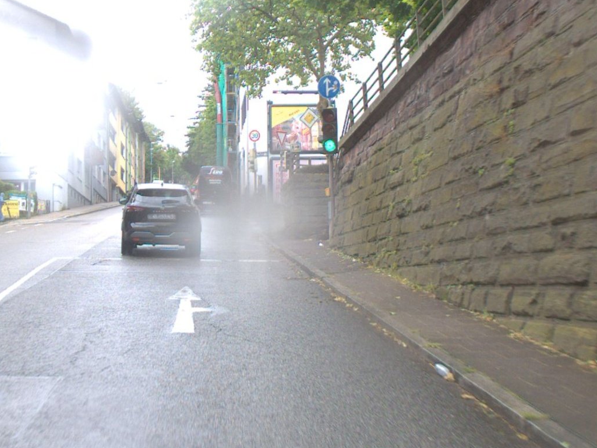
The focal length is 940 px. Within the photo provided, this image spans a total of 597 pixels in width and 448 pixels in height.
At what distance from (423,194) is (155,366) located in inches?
307

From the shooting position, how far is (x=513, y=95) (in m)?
11.4

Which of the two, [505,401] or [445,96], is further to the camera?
[445,96]

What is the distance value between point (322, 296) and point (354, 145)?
9.10m

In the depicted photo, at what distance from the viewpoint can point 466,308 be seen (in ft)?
38.5

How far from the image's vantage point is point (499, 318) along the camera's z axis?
10709mm

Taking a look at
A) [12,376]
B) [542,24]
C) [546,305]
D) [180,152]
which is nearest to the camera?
[12,376]

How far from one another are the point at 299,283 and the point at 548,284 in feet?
21.8

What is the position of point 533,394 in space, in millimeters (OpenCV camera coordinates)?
(1713, 1189, 7140)

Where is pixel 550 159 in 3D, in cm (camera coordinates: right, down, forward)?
(258, -63, 994)

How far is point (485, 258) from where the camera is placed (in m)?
11.5

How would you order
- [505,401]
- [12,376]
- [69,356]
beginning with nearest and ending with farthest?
[505,401] < [12,376] < [69,356]

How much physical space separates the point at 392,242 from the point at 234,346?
7.65 metres

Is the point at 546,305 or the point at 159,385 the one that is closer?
the point at 159,385

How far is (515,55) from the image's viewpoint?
38.1ft

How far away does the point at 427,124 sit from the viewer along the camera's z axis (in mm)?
15514

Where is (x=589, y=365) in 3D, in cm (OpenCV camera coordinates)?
(238, 111, 805)

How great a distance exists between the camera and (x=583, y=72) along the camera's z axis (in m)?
9.50

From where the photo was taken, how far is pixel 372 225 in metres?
18.5

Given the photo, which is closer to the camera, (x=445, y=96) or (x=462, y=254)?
(x=462, y=254)

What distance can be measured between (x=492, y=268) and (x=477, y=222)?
100 centimetres

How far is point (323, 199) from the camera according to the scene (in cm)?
2835

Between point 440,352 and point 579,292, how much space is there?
1.33 meters
